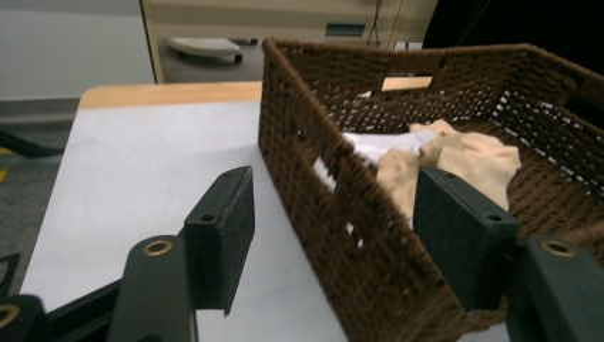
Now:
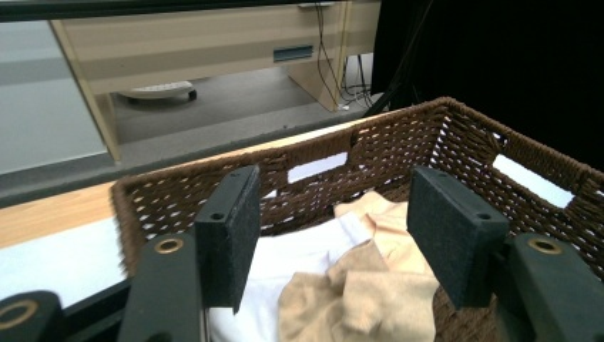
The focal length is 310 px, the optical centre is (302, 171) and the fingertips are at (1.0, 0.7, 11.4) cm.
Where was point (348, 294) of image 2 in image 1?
[442, 160]
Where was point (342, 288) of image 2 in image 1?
[437, 157]
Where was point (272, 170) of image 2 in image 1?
[375, 69]
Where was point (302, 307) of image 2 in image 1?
[397, 172]
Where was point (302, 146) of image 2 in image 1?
[404, 54]
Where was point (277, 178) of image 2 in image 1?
[376, 79]
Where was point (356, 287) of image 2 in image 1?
[449, 157]
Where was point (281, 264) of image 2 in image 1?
[372, 147]
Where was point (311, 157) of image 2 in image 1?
[406, 68]
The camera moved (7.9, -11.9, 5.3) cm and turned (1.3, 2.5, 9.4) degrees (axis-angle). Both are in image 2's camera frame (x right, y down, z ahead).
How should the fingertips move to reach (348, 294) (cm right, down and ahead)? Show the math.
Same point in image 1: (442, 160)
Lens distortion: small
Corrected for the turn = (442, 160) rotated by (-1.3, -2.5, -9.4) degrees = (423, 146)
Shift in y = 146 - 294 = -148 px
Pixels from centre = 146 - 171 = -25 px
Depth = (focal length × move down - pixels from centre × move ahead) / shift = (310 × (-11.9) - (-25) × 5.3) / (-148) = (-3689 - (-132.5)) / (-148) = -3556.5 / (-148) = 24.0 cm
Right of the camera = (x - centre x) × depth / focal length = (348 - 302) × 24.0 / 310 = 3.6 cm
Down from the camera = (y - centre y) × depth / focal length = (294 - 171) × 24.0 / 310 = 9.5 cm
From the fingertips = (right, down, depth) - fingertips = (3.6, 9.5, 24.0) - (1.0, 0.7, 11.4) = (2.6, 8.8, 12.6) cm
Between the fingers? no
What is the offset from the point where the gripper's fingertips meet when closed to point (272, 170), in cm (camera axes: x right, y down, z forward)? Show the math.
Same point in image 1: (375, 69)
Lens distortion: small
Corrected for the turn = (375, 69) rotated by (-1.3, -2.5, -9.4) degrees = (344, 68)
Shift in y = 68 - 170 = -102 px
Pixels from centre = 68 - 171 = -103 px
Depth = (focal length × move down - pixels from centre × move ahead) / shift = (310 × (-11.9) - (-103) × 5.3) / (-102) = (-3689 - (-545.9)) / (-102) = -3143.1 / (-102) = 30.8 cm
Right of the camera = (x - centre x) × depth / focal length = (272 - 302) × 30.8 / 310 = -3.0 cm
Down from the camera = (y - centre y) × depth / focal length = (170 - 171) × 30.8 / 310 = -0.1 cm
From the fingertips = (right, down, depth) - fingertips = (-3.0, -0.1, 30.8) - (1.0, 0.7, 11.4) = (-4.0, -0.8, 19.4) cm
Between the fingers? no
